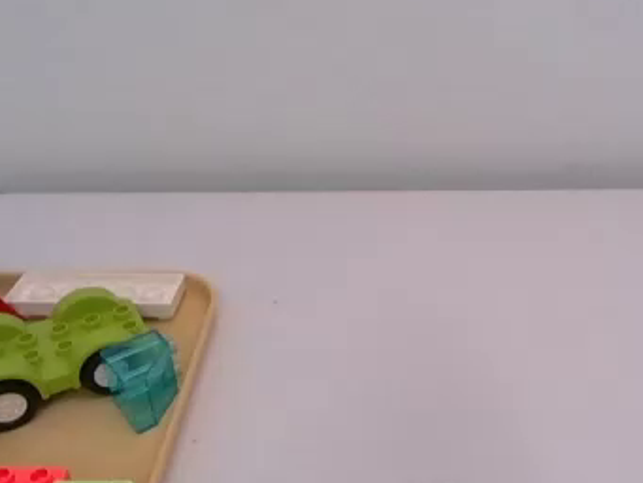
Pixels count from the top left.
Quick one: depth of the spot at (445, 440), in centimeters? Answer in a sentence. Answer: I'd say 34.6 cm.
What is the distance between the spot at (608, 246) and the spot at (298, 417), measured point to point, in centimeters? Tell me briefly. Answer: Best guess: 24.7 cm.
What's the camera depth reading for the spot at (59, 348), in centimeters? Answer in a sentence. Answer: The camera is 38.6 cm from the spot at (59, 348).
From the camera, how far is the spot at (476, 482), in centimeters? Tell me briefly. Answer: Approximately 32.4 cm.
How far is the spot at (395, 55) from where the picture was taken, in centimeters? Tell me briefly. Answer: About 53.9 cm.
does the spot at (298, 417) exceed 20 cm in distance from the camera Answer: yep
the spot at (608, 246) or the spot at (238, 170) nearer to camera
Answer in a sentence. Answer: The spot at (608, 246) is in front.
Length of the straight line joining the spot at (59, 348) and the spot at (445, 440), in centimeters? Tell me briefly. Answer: 19.8 cm
